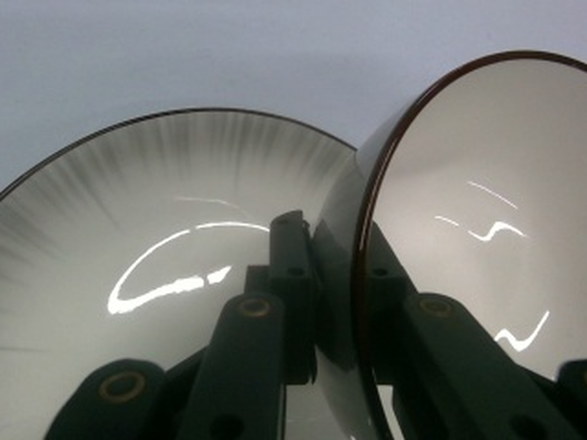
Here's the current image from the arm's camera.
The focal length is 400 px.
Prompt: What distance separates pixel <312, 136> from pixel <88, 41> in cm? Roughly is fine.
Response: Looks like 10 centimeters.

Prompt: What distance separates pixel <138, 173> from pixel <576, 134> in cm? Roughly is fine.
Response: Looks like 15 centimeters.

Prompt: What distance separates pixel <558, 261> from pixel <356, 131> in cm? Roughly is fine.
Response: Looks like 10 centimeters.

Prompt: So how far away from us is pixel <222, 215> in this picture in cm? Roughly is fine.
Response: Somewhere near 15 centimeters.

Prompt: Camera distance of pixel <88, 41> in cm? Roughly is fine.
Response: Roughly 16 centimeters.

